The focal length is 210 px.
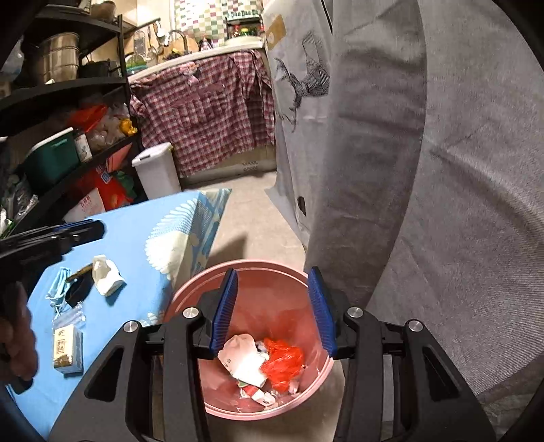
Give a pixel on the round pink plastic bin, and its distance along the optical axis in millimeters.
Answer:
[190, 289], 314 millimeters

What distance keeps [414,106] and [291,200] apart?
0.76 metres

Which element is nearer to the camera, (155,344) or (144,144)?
(155,344)

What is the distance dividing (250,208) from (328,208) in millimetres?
785

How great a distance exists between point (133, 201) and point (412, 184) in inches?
49.27

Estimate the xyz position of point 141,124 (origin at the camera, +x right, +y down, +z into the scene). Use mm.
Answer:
(-779, -586, 966)

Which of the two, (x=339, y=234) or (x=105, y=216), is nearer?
(x=339, y=234)

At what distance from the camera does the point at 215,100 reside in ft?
3.22

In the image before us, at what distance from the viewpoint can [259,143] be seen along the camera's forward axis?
1173mm

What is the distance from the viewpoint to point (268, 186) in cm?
118.0

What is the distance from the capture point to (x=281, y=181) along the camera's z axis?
3.390 ft

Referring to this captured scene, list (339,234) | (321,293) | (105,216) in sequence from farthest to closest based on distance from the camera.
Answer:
(105,216) → (339,234) → (321,293)

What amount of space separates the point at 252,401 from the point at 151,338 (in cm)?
38.4

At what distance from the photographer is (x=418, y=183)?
157mm

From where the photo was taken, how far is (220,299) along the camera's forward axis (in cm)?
8.7

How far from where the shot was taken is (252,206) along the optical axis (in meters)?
1.03

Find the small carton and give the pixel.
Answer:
(68, 347)

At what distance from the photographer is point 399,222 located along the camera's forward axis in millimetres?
198

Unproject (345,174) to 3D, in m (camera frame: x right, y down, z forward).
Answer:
(0.084, -0.055, 0.223)
